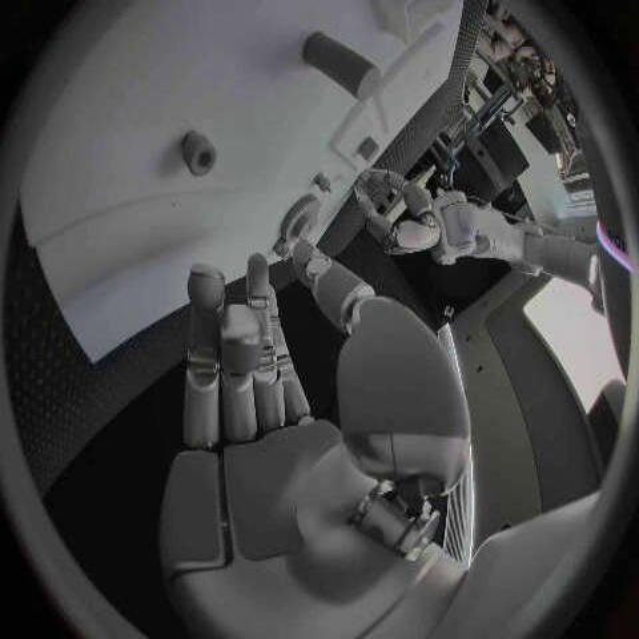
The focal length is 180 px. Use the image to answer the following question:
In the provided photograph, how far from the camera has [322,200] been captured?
0.245 m

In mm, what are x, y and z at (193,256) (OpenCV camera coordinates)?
(-100, -42, 126)

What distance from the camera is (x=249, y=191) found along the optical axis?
125mm

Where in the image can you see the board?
[120, 200]

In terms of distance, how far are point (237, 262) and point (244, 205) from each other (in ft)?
0.235

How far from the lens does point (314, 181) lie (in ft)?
0.616

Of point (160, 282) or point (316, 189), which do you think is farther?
point (316, 189)

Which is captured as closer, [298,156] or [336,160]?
[298,156]

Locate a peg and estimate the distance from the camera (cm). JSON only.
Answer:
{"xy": [201, 149], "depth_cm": 5.0}

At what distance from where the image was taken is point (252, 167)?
0.106 meters

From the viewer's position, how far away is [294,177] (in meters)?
0.156

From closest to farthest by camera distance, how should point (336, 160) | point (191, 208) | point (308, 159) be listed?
point (191, 208) → point (308, 159) → point (336, 160)

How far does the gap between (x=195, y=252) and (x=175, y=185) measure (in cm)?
6.6

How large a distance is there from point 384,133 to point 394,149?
0.491ft

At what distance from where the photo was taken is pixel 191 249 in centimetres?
11.9

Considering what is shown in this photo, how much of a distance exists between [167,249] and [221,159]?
0.062m

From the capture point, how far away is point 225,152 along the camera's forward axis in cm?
7.9

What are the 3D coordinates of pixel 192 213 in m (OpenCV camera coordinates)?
(-0.081, -0.056, 0.096)

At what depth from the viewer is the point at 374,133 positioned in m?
0.178
